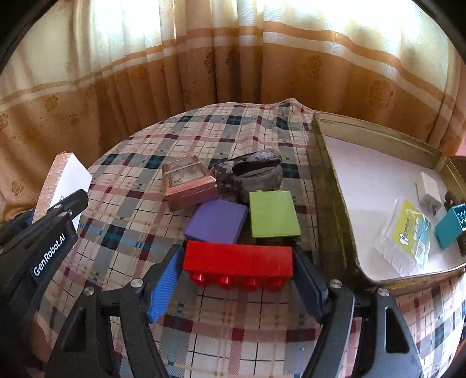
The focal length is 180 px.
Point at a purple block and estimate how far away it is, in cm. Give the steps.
Position in the image: (217, 221)
Edge pixels: (193, 216), (241, 228)
Size in pixels = sqrt((241 - 193)**2 + (228 - 216)**2) = 49 px
Physical size ~ 3.7 cm
Distance from the camera = focal length * physical size / size in pixels = 180 * 3.7 / 49 = 13.6 cm
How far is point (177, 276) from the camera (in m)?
0.094
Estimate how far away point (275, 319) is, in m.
0.098
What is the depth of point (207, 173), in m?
0.141
